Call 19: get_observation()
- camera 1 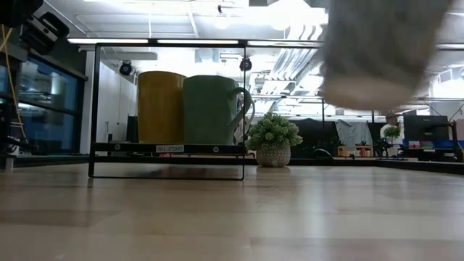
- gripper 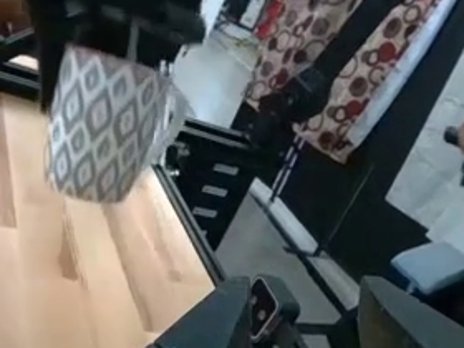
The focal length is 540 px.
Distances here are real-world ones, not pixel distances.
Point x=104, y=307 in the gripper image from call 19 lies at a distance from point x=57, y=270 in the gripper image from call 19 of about 53 mm.
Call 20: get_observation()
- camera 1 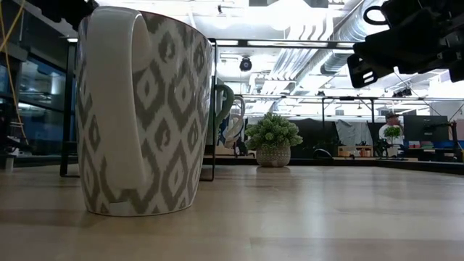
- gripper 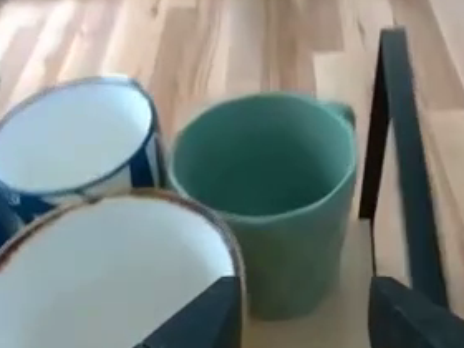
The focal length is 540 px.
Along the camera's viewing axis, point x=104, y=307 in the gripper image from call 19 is 433 mm out.
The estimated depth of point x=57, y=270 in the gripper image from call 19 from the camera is 448 mm.
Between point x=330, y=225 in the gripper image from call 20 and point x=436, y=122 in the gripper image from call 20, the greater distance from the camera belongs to point x=436, y=122 in the gripper image from call 20.
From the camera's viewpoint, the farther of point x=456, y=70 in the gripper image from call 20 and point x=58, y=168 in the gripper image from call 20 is point x=456, y=70 in the gripper image from call 20.
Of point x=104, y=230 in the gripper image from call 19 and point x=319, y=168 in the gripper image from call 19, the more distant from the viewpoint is point x=319, y=168 in the gripper image from call 19.
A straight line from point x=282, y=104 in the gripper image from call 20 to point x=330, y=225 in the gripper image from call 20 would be 73 mm long.
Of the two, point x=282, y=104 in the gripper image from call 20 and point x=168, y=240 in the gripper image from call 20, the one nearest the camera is point x=168, y=240 in the gripper image from call 20.
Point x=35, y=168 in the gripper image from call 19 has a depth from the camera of 584 mm.
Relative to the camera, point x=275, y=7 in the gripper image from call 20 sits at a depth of 627 mm.
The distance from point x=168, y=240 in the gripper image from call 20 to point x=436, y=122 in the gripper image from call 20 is 325 mm.
